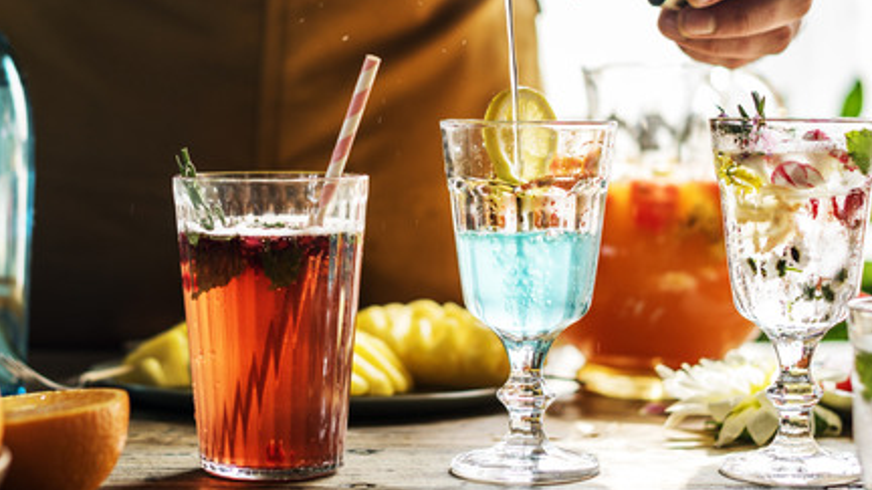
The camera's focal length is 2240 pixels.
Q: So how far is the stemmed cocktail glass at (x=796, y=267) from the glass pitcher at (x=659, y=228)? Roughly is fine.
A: Approximately 22 centimetres.
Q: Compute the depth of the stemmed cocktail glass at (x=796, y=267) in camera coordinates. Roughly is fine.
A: 104 centimetres, roughly.
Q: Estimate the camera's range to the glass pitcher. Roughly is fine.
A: It's about 126 centimetres away.
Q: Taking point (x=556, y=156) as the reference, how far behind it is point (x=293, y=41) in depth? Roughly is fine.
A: I'd say 47 centimetres.
